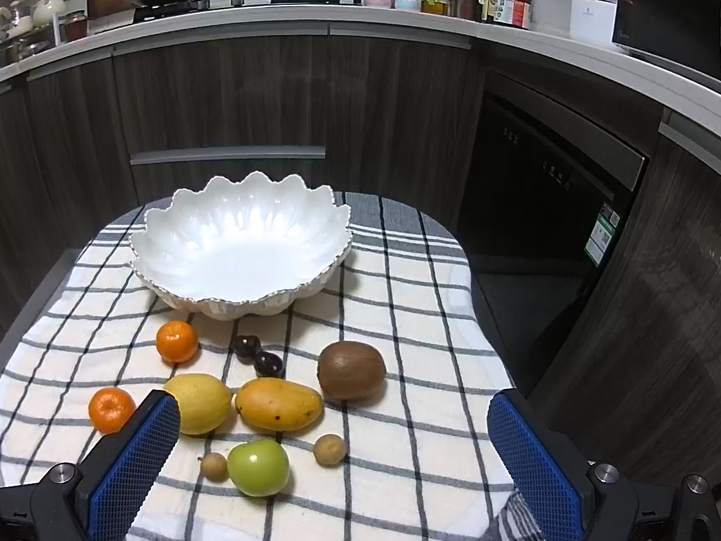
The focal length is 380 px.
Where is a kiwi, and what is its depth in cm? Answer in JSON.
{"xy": [349, 368], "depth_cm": 32.9}
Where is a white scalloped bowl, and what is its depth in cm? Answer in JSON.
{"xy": [250, 245], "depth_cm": 53.3}
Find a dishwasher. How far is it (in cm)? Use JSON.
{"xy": [550, 190], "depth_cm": 57.7}
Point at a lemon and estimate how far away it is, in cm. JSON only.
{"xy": [202, 398], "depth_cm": 29.1}
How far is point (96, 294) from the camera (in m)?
0.449
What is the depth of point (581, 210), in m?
0.489
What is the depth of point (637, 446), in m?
0.326
